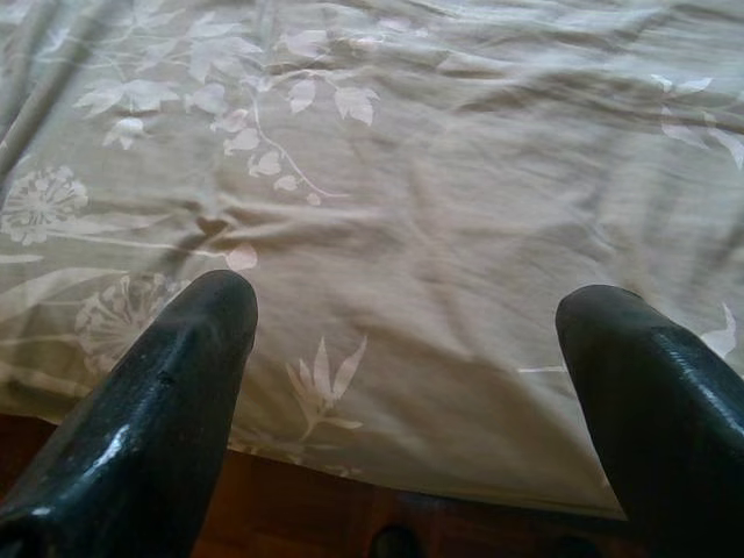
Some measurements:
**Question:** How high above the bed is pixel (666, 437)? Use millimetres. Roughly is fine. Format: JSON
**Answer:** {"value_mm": 215}

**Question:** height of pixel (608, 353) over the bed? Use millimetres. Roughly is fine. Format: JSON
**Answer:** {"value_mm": 204}

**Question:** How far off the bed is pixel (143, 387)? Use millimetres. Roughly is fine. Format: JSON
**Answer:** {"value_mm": 221}

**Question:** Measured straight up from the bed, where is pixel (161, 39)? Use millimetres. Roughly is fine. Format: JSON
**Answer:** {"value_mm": 0}

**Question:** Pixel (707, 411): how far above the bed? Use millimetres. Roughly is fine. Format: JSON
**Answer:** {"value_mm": 223}

